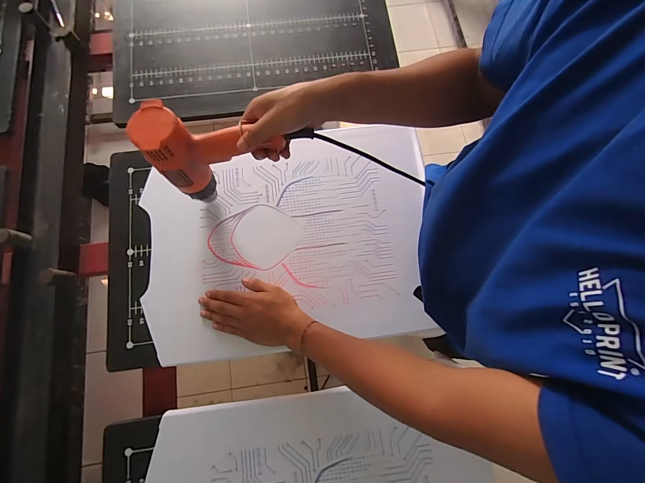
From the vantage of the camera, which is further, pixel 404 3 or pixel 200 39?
pixel 404 3

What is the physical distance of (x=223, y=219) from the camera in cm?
59.5

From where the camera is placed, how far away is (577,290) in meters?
0.234

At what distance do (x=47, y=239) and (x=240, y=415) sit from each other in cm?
46.8

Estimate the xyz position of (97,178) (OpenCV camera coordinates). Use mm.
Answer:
(-1065, -296, 1475)

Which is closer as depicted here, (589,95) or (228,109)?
(589,95)

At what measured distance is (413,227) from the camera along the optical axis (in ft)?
1.992

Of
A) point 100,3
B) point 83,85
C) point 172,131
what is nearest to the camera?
point 172,131

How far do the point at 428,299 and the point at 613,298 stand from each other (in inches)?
10.95

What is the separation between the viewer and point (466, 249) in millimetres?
399

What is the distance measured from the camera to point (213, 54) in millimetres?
677

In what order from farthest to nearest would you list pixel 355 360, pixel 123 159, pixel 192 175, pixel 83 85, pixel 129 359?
pixel 83 85 → pixel 123 159 → pixel 129 359 → pixel 192 175 → pixel 355 360

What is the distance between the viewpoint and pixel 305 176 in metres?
0.622

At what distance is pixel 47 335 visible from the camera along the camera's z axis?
0.519 m

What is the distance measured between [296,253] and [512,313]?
36.7cm

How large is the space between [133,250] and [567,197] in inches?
24.37

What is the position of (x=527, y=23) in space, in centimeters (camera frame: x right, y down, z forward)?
(19.7, -21.1, 31.3)

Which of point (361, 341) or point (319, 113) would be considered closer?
point (319, 113)

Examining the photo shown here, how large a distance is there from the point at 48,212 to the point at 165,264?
9.91 inches

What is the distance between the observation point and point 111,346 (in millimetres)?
536

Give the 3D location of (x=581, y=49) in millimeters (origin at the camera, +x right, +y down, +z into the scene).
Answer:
(187, -140, 238)

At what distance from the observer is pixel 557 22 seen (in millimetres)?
257

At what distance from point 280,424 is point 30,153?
26.85 inches
